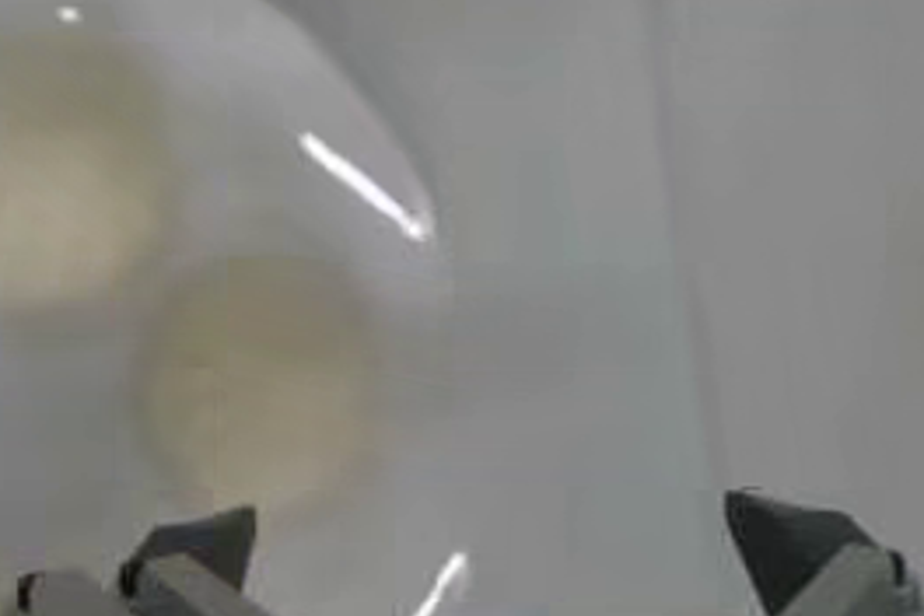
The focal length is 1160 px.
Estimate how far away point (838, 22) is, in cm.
48.4
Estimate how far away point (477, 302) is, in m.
0.446
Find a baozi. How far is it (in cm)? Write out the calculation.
Location: (257, 372)
Opposite edges: (259, 260), (259, 502)
Span in pixels = 502 − 260 = 242 px
True span ≈ 8.0 cm
Depth = focal length × true span ÷ span in pixels = 1160 × 8.0 ÷ 242 = 38.3 cm
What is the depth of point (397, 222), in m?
0.414
